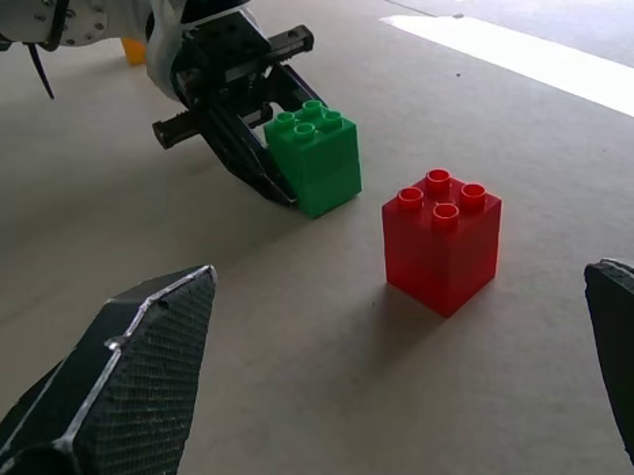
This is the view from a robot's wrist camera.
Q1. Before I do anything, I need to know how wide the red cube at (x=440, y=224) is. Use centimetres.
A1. 4.1 cm

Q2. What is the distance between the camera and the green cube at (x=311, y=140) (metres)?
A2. 0.231 m

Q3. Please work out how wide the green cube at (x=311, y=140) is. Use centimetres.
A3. 3.8 cm

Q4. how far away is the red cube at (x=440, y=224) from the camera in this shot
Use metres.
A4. 0.176 m

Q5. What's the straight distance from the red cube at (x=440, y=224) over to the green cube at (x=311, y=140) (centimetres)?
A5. 8.1 cm

